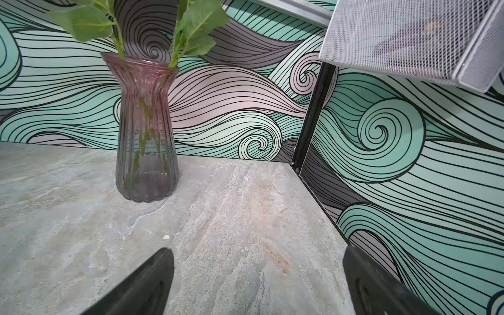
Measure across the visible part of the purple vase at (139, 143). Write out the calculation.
Physical span ≈ 21.4 cm
Edge pixels: (139, 201), (140, 58)
Apparent span = √((140 - 139)² + (201 - 58)²) = 143 px
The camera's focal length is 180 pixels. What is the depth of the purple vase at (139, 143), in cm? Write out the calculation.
Depth = focal length × physical span / apparent span = 180 × 21.4 / 143 = 26.9 cm
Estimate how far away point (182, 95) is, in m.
0.468
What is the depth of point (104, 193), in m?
0.310
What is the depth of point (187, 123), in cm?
49.9
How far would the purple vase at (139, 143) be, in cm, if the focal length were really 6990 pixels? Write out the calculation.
Depth = focal length × physical span / apparent span = 6990 × 21.4 / 143 = 1046.1 cm
